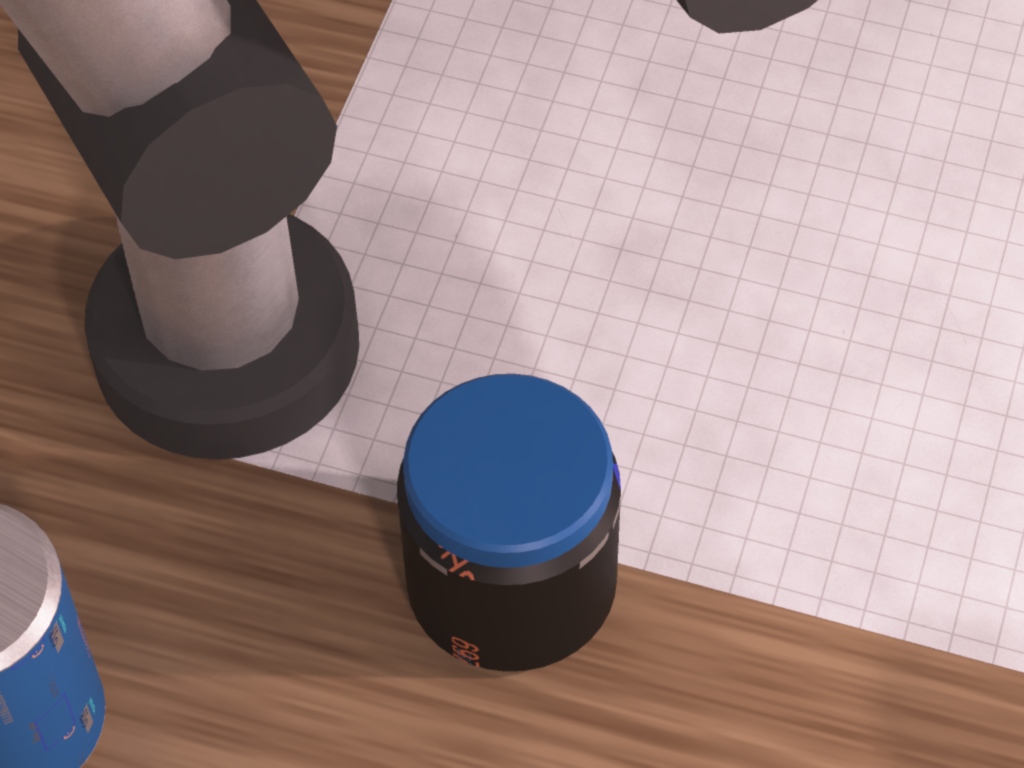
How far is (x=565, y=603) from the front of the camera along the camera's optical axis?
92.2cm

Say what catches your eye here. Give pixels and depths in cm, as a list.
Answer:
- jar [509, 522]: 88.9 cm

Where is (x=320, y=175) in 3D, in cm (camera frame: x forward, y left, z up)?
(90.8, 7.0, 7.7)

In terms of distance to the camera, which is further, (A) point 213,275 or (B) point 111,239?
(B) point 111,239

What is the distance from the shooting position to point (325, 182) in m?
1.097

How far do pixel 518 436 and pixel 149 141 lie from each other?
0.574 ft

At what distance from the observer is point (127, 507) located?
3.304ft

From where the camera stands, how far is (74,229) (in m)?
1.085

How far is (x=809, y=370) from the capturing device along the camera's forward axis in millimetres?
1038

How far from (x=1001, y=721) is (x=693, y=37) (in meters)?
0.362

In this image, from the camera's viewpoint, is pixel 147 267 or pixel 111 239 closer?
pixel 147 267

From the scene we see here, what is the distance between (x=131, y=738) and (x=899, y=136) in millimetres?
434

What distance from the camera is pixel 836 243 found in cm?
107.4

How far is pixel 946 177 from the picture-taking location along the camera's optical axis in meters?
1.093

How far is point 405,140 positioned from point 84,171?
14.4 centimetres

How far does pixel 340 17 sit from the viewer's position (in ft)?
3.772

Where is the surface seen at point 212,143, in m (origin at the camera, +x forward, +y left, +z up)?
(0.862, 0.105, 0.084)
